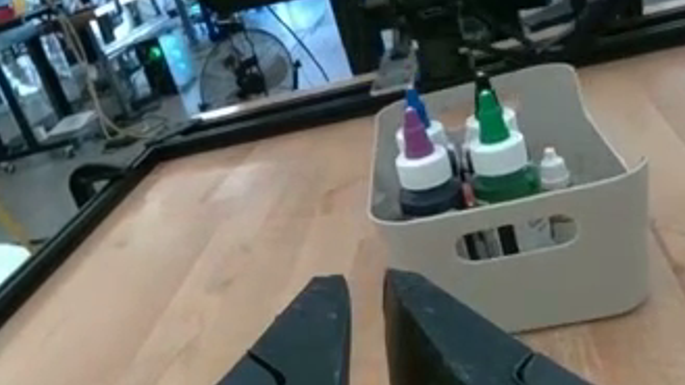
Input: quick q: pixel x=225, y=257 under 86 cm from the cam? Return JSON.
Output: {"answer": true}
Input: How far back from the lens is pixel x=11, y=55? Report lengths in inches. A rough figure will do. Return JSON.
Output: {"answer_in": 163}
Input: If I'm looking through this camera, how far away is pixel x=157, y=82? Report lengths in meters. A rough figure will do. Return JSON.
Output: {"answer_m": 4.36}
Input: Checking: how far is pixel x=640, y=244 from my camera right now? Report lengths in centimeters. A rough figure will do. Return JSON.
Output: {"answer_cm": 34}
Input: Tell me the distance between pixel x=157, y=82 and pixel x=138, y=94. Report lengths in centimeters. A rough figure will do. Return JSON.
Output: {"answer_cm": 16}
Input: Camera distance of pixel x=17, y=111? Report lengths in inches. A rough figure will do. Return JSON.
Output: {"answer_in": 161}
